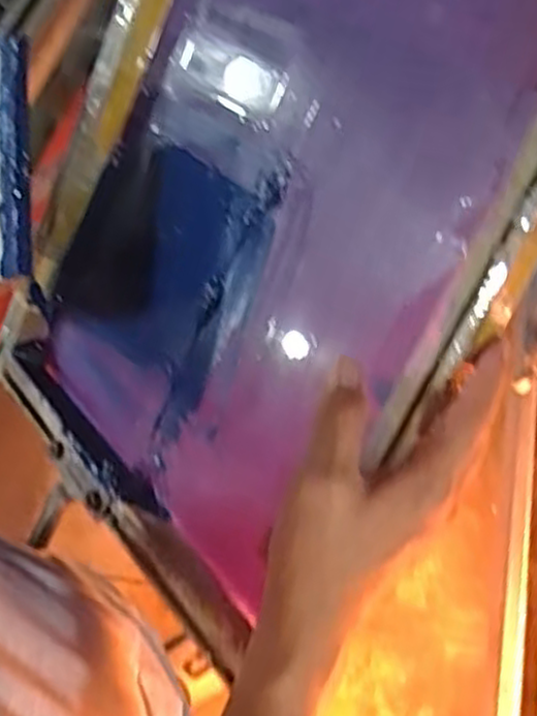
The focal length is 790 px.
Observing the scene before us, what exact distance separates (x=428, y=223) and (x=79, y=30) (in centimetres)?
105.6

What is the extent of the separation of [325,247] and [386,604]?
1.037 meters

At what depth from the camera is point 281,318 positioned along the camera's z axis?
1.625 feet

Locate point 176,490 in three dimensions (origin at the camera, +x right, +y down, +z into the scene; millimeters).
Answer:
(-62, 92, 552)

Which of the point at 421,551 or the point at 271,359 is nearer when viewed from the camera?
the point at 271,359

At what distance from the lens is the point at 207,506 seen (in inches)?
20.76

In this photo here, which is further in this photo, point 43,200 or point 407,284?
point 43,200

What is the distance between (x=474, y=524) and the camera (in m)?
1.454

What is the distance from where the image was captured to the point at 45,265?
653 mm

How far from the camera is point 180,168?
22.82 inches

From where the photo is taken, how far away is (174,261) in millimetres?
577

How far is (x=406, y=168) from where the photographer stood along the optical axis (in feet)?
1.470

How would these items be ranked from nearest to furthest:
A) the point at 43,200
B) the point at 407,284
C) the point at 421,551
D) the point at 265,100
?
the point at 407,284, the point at 265,100, the point at 43,200, the point at 421,551

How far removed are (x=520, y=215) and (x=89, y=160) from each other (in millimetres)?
378

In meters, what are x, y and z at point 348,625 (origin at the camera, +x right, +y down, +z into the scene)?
(0.036, 0.117, 0.342)

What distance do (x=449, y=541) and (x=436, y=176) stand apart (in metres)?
1.158

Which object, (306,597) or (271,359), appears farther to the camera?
(271,359)

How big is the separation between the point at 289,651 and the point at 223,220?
30.1 centimetres

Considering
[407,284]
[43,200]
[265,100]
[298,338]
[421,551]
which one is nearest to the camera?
[407,284]

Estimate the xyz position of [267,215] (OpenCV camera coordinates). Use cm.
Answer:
(0.1, -9.2, 50.9)

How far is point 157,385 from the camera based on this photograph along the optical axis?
0.574 m

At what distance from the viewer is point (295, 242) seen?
0.498 metres

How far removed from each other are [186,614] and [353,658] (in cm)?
93.4
